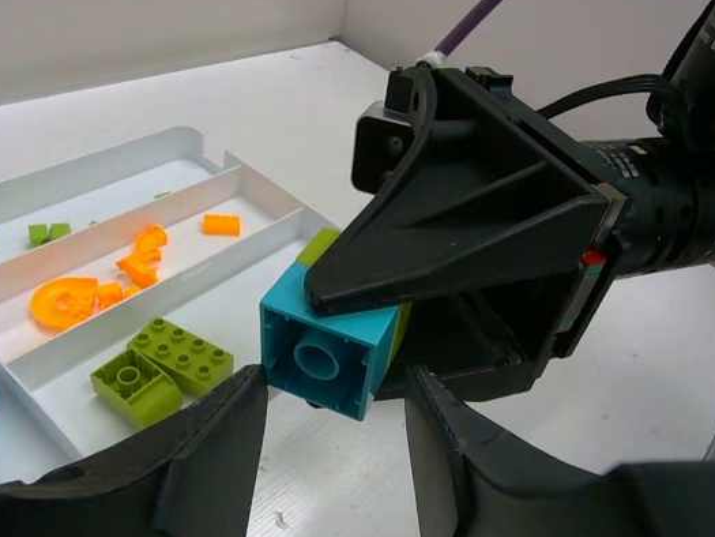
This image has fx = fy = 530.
Would `dist(the lime green lego at x=195, y=364) < dist(the lime green brick at x=326, y=236)` evaluate to true, with dist measured from the camera?
No
If this photo were rotated 90 degrees counterclockwise, would the lime green lego at x=195, y=364 end up nearer the top or bottom?
Bottom
Would the left-right distance between the lime green lego at x=195, y=364 and the lime green brick at x=326, y=236 start shrinking if the lime green lego at x=195, y=364 rolled toward the left of the picture?
No
In the OpenGL convention, where the camera looks down the negative z axis, which object has the more negative z value, the lime green brick at x=326, y=236 or the lime green lego at x=195, y=364?
The lime green lego
